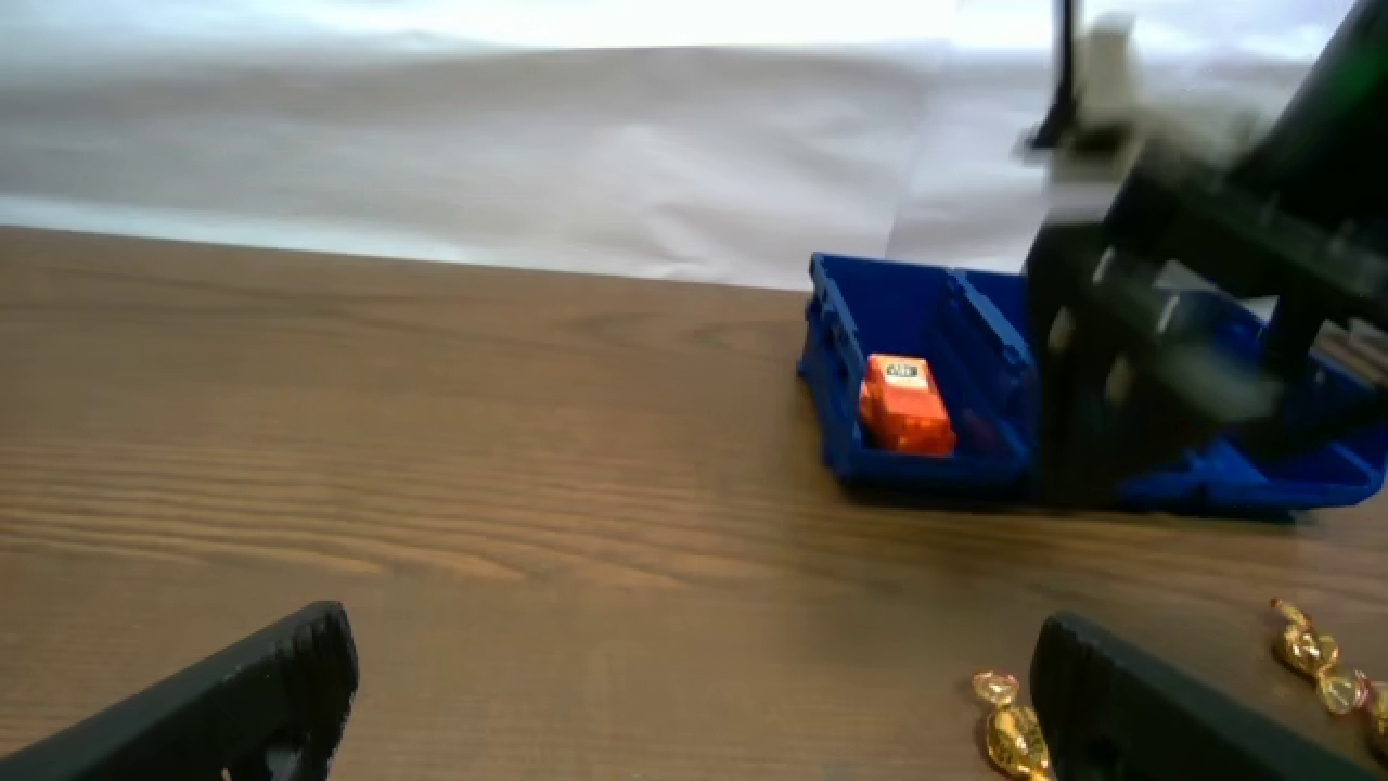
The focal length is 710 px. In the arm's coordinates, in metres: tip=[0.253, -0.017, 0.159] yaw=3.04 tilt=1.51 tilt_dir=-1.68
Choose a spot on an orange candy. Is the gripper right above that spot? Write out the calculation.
Orange candy: pixel (905, 406)
Where the gripper would land: below the image
Offset right in the image ≈ 0.122 m
Offset up in the image ≈ 0.276 m
Image right, in the arm's axes = (cos(yaw), sin(yaw)) = (cos(3.04), sin(3.04)) = (-0.995, 0.101)
Image up, in the arm's axes = (-sin(yaw), cos(yaw)) = (-0.101, -0.995)
Move = offset right * image right + offset up * image up = 0.122 * (-0.995, 0.101) + 0.276 * (-0.101, -0.995) = (-0.149, -0.262) m
Goal = tip + move = (0.253, -0.017) + (-0.149, -0.262) = (0.104, -0.279) m
Distance to move = sqrt((-0.149)^2 + (-0.262)^2) = 0.301 m
Lined up (within 0.02 m)? 0.301 >= 0.02, so no
